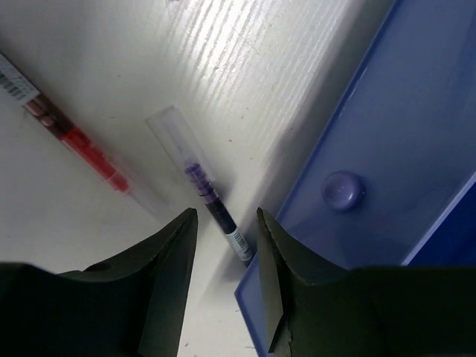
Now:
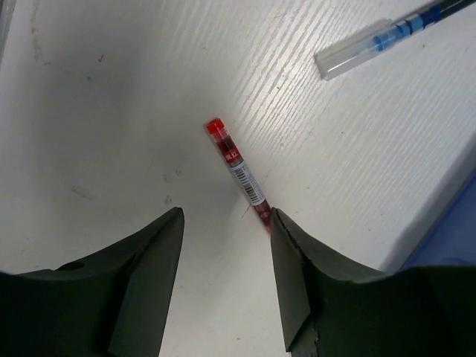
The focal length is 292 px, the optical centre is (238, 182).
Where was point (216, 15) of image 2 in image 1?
out of view
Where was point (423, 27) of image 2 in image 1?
out of view
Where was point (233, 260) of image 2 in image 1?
[34, 200]
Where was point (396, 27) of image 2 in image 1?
out of view
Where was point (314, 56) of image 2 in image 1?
out of view
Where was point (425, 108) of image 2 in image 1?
out of view
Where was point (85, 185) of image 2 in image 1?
out of view
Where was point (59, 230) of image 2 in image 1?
out of view
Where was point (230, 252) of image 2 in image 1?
[23, 188]
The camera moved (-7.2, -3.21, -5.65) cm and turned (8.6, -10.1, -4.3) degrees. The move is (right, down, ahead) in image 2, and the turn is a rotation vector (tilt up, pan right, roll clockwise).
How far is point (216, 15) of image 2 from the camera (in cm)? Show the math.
Same point in image 1: out of view, so can't triangulate
Depth ≈ 15.0 cm
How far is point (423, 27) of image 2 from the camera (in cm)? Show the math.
Same point in image 1: out of view, so can't triangulate
Depth ≈ 15.7 cm
